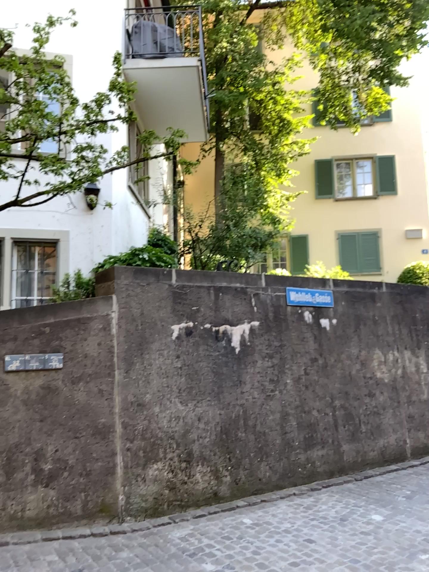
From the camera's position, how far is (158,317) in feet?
14.5

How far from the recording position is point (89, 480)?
3764 millimetres

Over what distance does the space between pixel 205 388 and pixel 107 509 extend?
4.43 feet

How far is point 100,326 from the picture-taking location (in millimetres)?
4062

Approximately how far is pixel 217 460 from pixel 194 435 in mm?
347

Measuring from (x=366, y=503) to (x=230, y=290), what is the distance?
7.87ft

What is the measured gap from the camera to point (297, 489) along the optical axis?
480cm

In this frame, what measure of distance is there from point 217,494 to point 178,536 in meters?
0.87

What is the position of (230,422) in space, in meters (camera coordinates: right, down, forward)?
(0.14, 1.35, 4.70)

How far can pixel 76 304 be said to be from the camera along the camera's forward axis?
4004mm

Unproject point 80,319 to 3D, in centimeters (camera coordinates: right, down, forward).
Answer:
(-112, 29, 399)

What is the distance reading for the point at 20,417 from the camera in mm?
3619

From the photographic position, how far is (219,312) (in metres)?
4.85

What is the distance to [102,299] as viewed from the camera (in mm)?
4145

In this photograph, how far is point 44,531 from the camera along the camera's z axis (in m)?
3.49

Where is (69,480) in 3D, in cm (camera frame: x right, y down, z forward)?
(-113, 151, 370)
